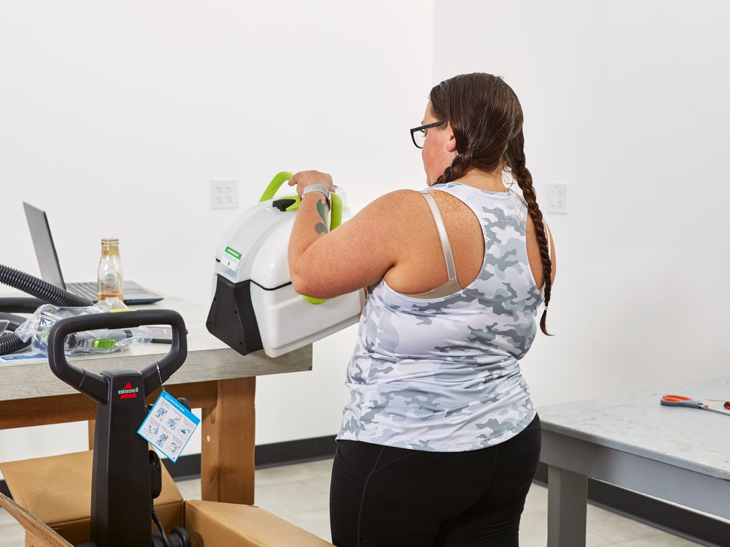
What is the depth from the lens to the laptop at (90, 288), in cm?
211.7
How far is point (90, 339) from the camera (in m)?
1.482
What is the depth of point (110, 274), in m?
1.859
